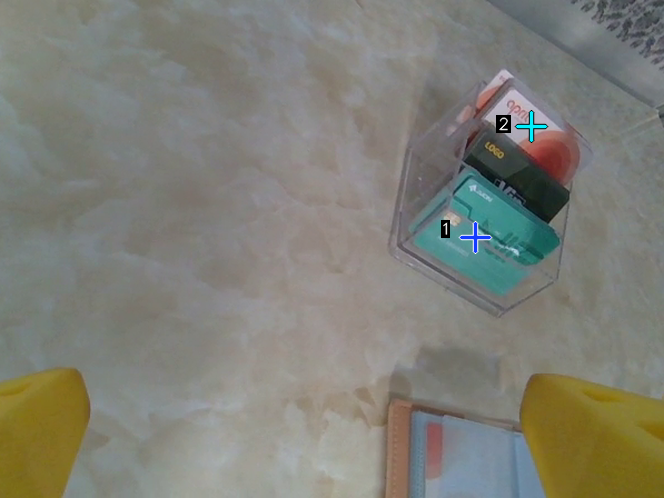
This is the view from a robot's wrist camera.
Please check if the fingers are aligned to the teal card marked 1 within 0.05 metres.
Nope.
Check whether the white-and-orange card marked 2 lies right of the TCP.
Yep.
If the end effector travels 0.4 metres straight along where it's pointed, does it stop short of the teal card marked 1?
Nope.
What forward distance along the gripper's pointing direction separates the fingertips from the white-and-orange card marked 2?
Around 0.220 metres.
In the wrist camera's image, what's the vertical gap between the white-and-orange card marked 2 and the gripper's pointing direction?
0.011 metres up.
